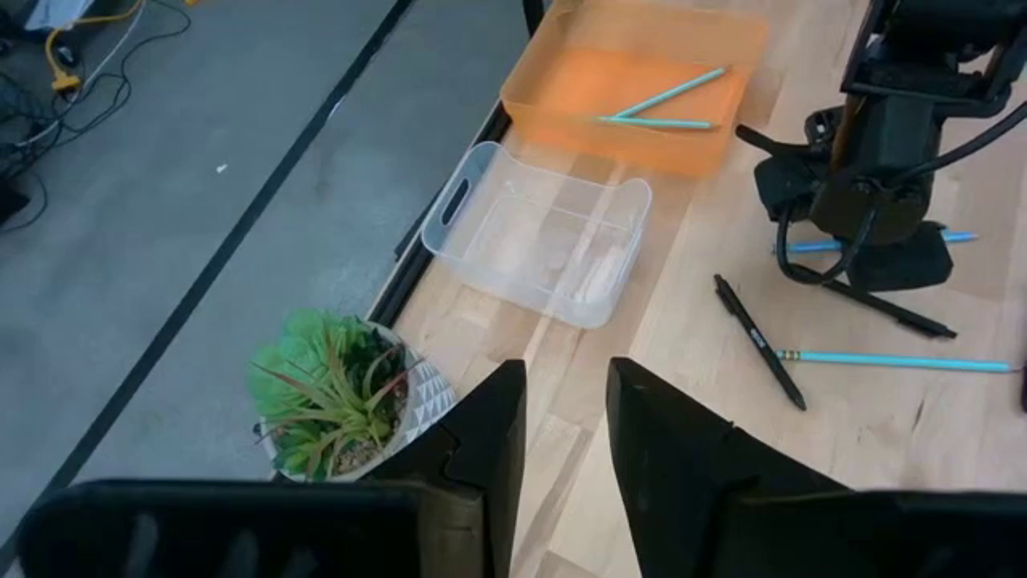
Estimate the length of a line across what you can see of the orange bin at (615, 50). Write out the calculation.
Actual size ≈ 26.0 cm
Edges: (523, 54), (740, 99)
Apparent size = √((740 - 523)² + (99 - 54)²) = 222 px
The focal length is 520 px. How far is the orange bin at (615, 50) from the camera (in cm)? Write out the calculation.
Distance = focal length · actual size / apparent size = 520 · 26.0 / 222 = 60.9 cm
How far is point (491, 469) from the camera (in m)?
0.061
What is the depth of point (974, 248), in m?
0.475
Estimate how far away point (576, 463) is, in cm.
46.2
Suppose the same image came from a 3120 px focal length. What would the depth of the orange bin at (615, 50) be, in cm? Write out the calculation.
Distance = focal length · actual size / apparent size = 3120 · 26.0 / 222 = 365.4 cm
